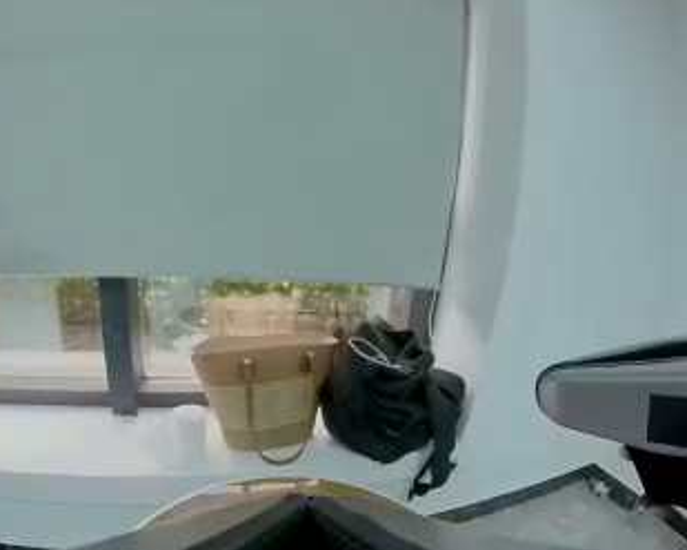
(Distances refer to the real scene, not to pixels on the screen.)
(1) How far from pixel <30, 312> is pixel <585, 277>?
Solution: about 171.1 centimeters
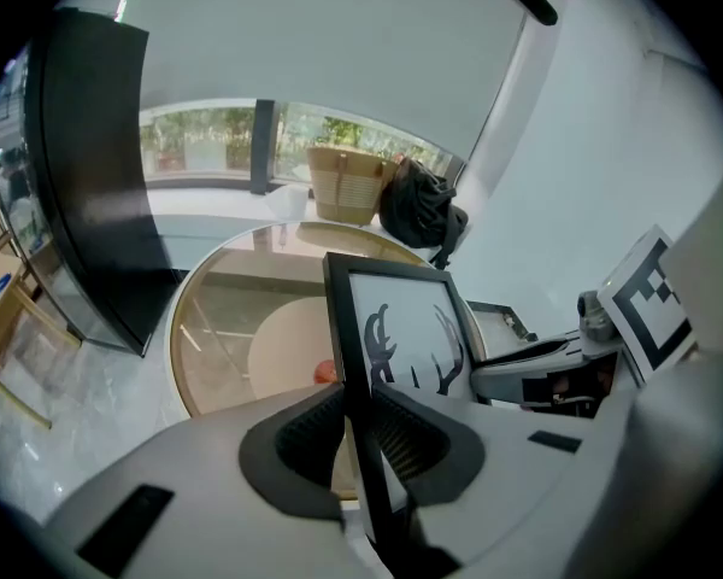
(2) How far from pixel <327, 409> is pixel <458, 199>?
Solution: about 98.6 centimeters
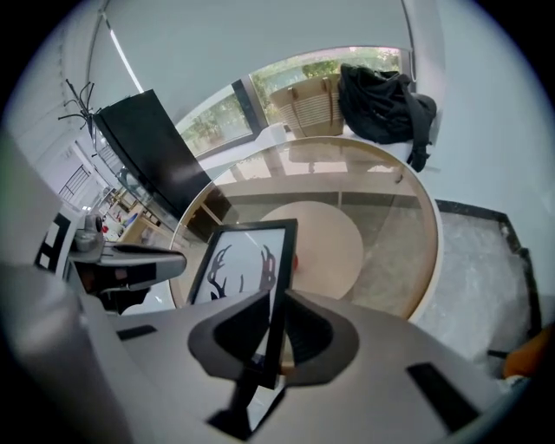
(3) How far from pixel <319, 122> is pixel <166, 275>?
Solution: about 67.7 centimeters
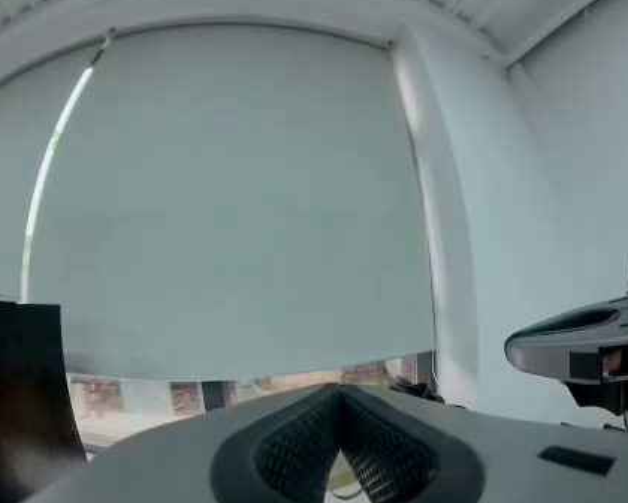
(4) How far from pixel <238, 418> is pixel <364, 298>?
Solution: about 76.6 centimeters
